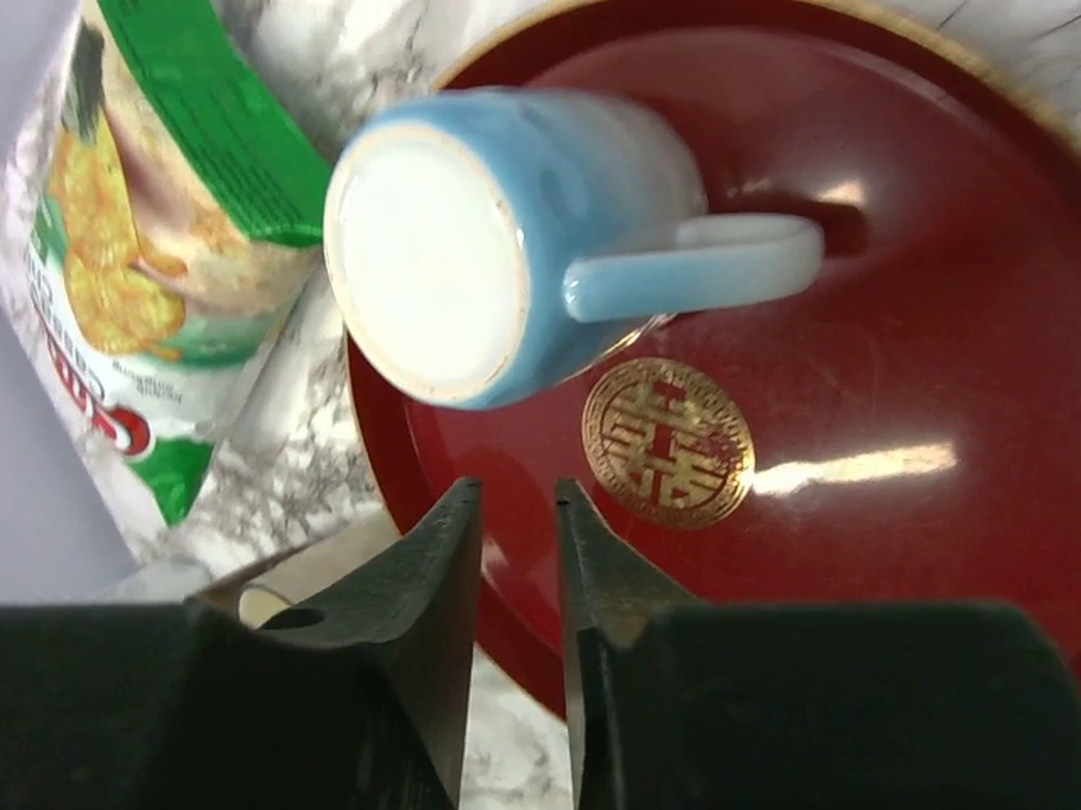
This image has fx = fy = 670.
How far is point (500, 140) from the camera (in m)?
0.148
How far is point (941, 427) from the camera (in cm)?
19.4
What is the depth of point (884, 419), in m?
0.202
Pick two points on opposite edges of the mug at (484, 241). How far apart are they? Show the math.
True size ≈ 11.4 cm
Opposite edges: (337, 299), (693, 161)
Size in the image = sqrt((693 - 337)^2 + (299 - 161)^2) = 382 px
